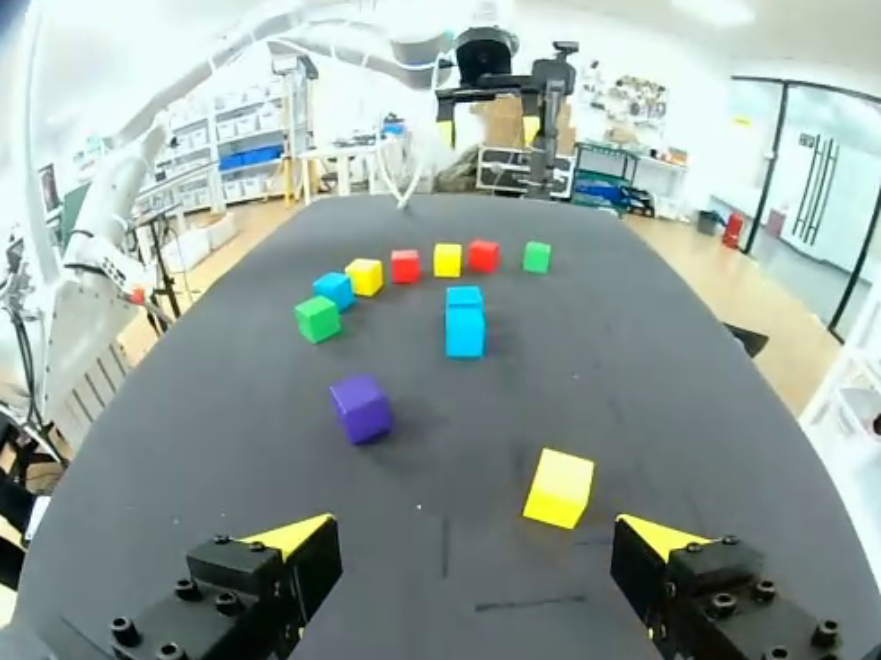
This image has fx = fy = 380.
<question>If a cord tied at the lens exactly reached the green cube located at <317, 315>, would it be too short for the yellow cube located at <563, 477>?</question>
<answer>no</answer>
<question>In a pixel editor, which arrow, left or right, would you hold to drag a marker placed on the green cube located at <317, 315> over to the yellow cube located at <563, 477>?</question>
<answer>right</answer>
<question>After rotating the image 360 degrees, does the green cube located at <317, 315> appear to the left of the yellow cube located at <563, 477>?</question>
<answer>yes</answer>
